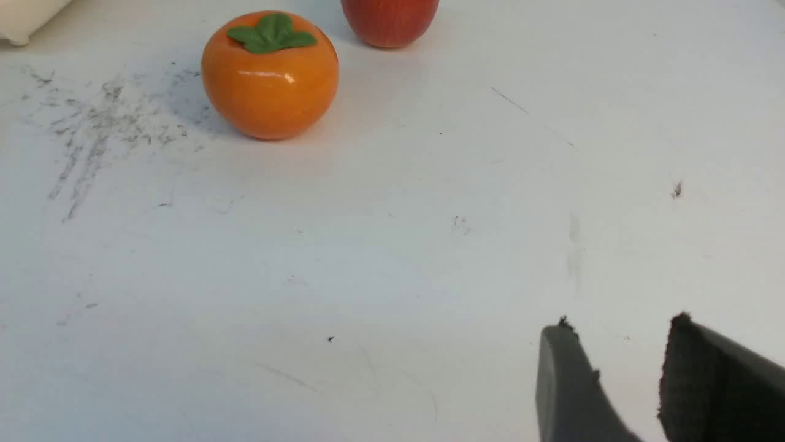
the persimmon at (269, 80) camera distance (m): 0.321
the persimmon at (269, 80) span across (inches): 3.2
